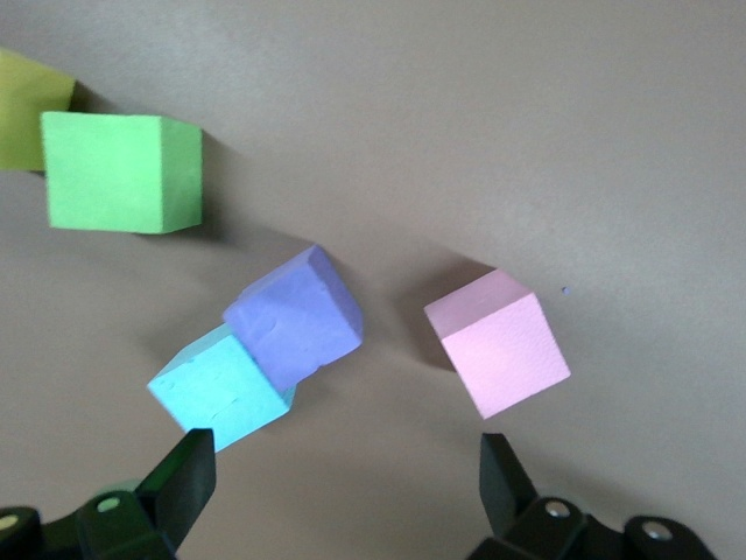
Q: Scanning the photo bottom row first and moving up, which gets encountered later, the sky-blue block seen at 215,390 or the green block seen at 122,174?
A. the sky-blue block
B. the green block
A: B.
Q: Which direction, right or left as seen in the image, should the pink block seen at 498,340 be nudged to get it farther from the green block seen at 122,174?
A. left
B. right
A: B.
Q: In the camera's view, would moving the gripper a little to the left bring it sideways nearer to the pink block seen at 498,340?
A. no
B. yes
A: A.
